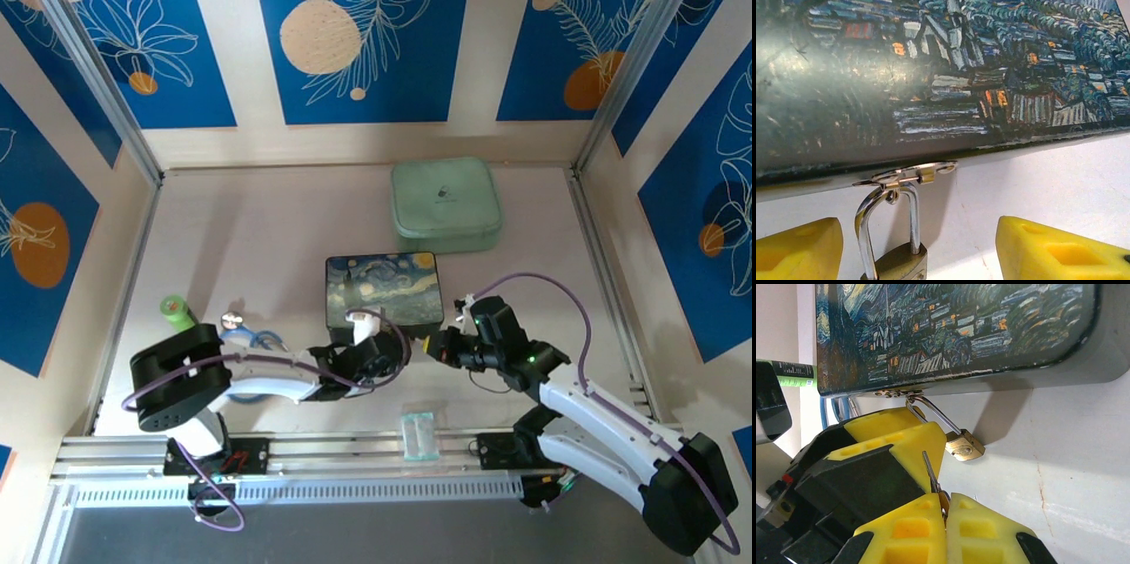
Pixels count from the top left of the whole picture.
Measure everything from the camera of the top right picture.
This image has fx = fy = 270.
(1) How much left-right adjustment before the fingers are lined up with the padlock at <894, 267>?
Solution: 1.0 cm left
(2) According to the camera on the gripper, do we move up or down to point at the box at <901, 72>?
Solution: up
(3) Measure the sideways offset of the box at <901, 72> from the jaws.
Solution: 0.5 cm left
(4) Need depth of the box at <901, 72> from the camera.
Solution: about 6.2 cm
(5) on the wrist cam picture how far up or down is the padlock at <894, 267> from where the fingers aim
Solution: 2.7 cm down
